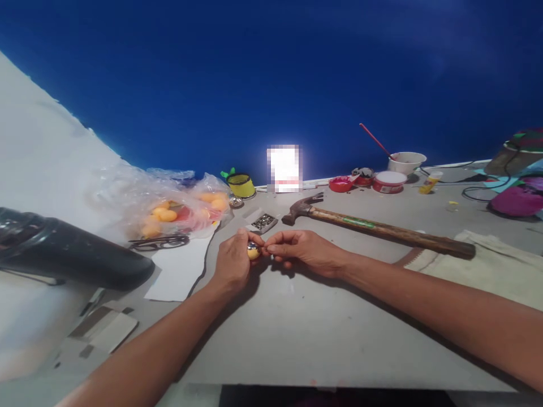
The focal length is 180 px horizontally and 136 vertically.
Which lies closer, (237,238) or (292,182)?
(237,238)

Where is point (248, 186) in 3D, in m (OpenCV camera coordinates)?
(-0.063, -0.064, 0.492)

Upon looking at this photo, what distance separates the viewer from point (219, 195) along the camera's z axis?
18.57 inches

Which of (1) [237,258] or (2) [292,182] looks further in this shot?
(2) [292,182]

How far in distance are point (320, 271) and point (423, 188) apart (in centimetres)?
36.9

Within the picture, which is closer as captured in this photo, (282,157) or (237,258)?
(237,258)

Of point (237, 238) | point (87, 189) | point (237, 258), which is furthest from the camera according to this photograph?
point (87, 189)

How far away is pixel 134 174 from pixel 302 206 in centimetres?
40.9

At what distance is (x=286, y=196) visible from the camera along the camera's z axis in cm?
50.3

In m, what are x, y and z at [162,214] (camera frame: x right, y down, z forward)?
(-0.294, 0.039, 0.479)

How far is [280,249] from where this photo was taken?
10.95 inches

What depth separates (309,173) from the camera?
50.3 cm

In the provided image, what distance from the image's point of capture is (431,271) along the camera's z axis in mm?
281

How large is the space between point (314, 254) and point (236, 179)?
0.346 m

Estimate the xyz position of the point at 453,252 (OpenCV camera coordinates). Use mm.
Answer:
(293, 104, 291)

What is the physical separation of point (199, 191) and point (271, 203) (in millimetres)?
196

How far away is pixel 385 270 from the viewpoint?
23.1 cm

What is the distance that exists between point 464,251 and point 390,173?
253mm

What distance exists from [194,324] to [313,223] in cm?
30.0

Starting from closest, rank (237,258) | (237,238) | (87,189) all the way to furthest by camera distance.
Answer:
(237,258)
(237,238)
(87,189)

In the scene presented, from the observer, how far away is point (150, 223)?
0.444 meters

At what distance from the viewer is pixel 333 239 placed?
14.37 inches

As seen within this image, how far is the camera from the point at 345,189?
18.93 inches
